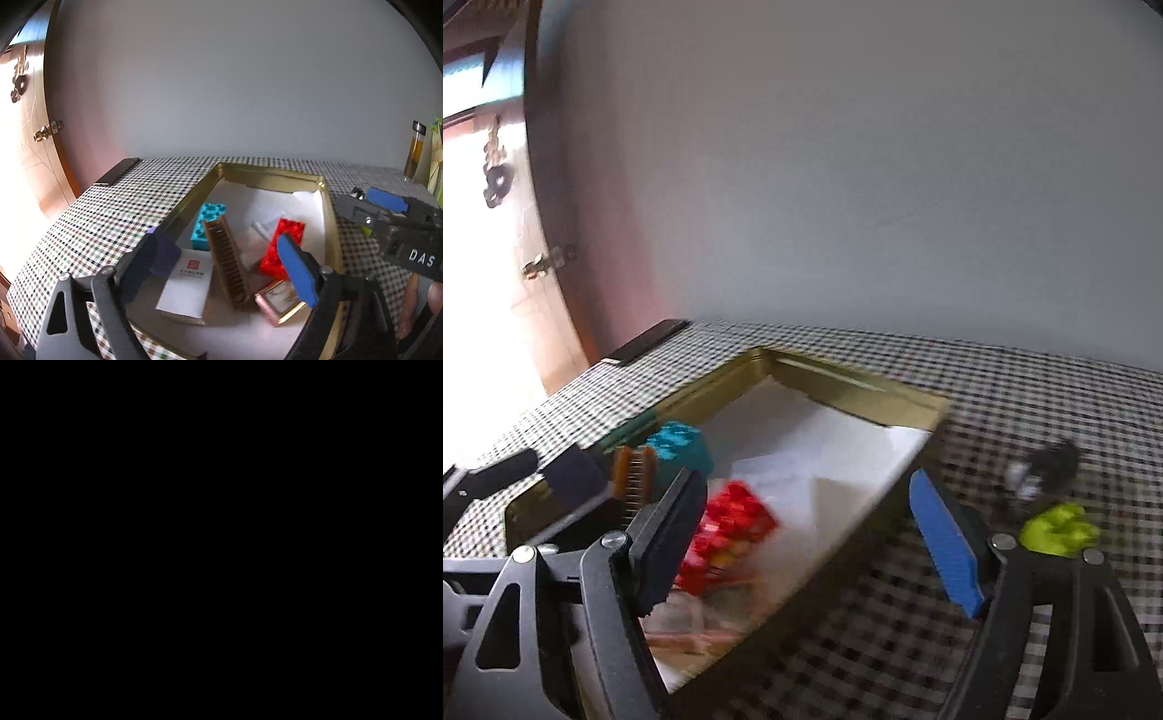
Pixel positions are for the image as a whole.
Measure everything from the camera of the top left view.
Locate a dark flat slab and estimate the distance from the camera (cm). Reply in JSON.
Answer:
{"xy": [117, 172], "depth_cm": 40.2}

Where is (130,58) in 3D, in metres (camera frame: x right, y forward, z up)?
(-0.252, 0.335, 0.379)

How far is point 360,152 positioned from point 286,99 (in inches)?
10.71

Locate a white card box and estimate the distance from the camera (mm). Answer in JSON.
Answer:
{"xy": [187, 282], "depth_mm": 130}

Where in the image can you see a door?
(33,132)

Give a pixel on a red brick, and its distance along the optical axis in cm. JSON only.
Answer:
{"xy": [272, 259], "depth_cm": 13.2}

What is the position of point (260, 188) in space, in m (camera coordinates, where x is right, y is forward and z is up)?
(0.076, 0.294, 0.001)

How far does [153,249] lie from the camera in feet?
0.312

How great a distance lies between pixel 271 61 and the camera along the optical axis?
0.999 ft

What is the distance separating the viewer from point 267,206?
9.91 inches

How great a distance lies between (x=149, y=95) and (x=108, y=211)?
1.085 ft

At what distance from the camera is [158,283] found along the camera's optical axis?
0.147 m

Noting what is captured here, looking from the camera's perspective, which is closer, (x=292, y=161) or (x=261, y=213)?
(x=261, y=213)

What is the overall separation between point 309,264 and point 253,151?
400mm

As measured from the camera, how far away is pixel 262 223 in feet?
0.647

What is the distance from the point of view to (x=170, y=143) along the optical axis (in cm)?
47.2

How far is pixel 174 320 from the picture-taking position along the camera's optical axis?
0.379 ft

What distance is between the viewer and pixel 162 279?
0.151 metres

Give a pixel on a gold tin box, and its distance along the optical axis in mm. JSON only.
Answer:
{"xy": [279, 174], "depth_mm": 265}

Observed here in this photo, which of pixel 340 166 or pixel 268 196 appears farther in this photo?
pixel 340 166

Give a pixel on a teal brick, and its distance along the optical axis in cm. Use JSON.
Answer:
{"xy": [200, 240], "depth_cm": 16.0}

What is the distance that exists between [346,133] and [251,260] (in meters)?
0.438

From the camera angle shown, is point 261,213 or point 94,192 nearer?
point 261,213
